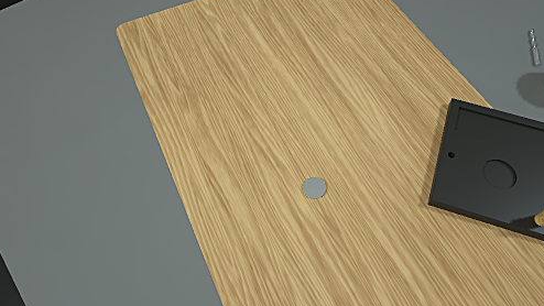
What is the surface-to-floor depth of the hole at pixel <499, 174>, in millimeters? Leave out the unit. 3
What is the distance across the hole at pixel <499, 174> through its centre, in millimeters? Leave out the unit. 33
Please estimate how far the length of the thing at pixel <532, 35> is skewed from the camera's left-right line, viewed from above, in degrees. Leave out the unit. 78
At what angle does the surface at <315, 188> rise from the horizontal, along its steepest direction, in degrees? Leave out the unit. 0
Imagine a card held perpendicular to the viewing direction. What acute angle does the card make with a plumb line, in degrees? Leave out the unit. 60
